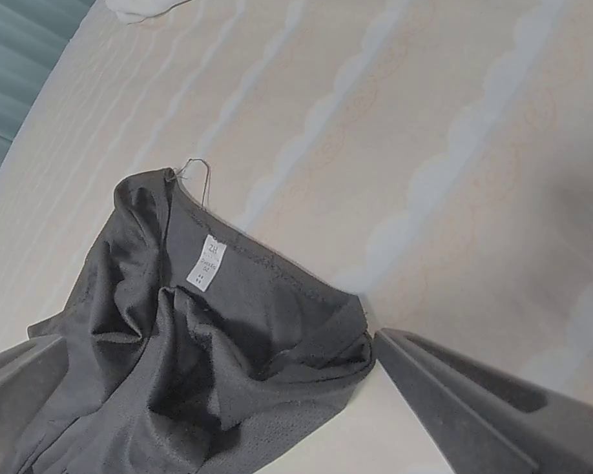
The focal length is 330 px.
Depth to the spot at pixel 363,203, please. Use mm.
155 mm
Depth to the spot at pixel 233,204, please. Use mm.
203 mm
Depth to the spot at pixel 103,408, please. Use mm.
199 mm
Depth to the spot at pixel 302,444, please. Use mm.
140 mm
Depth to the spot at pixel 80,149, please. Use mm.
403 mm
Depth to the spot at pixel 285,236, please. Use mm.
175 mm
